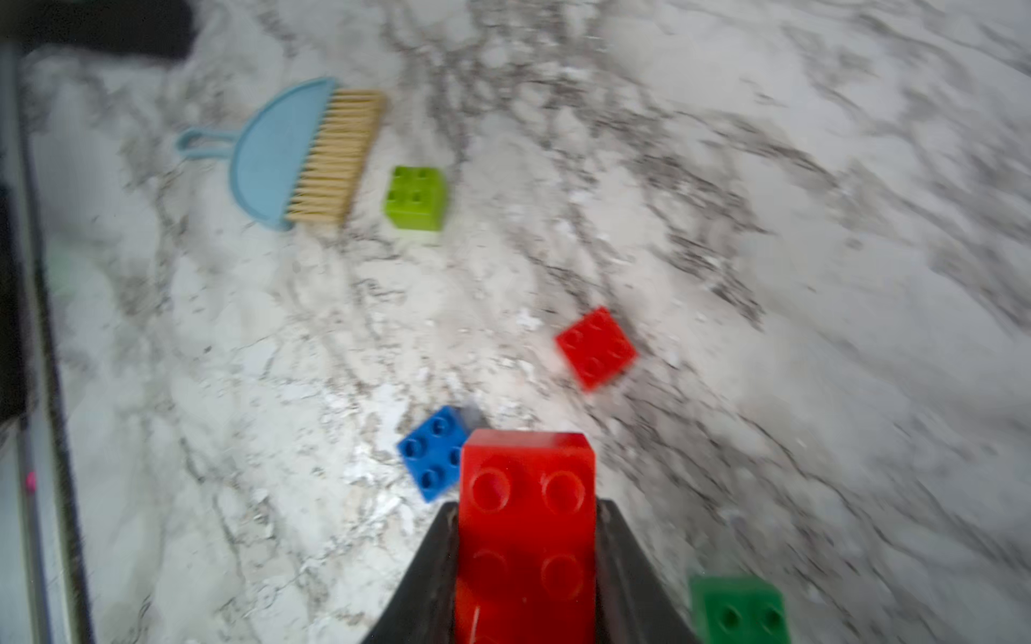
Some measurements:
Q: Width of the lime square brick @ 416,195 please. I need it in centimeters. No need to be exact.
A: 4 cm
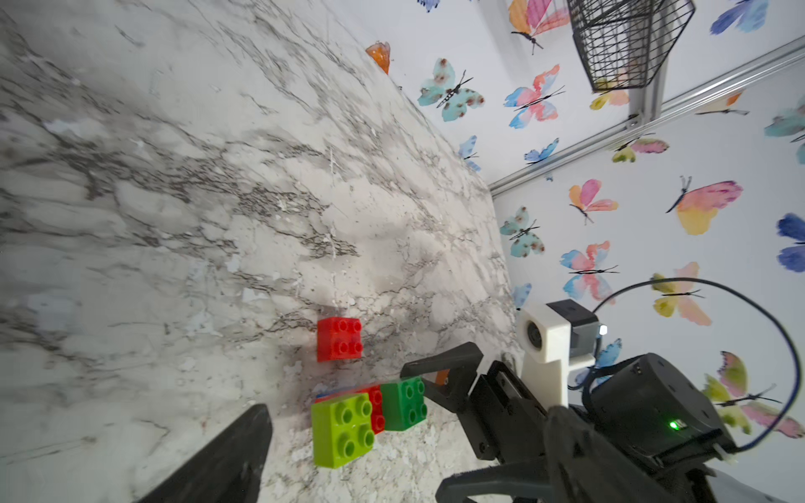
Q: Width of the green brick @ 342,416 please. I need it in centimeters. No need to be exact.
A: 4 cm
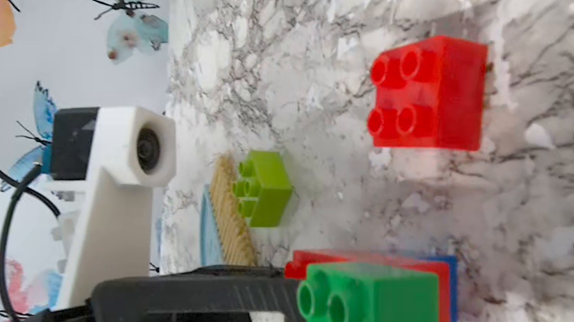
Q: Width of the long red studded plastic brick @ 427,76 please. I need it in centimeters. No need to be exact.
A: 3 cm
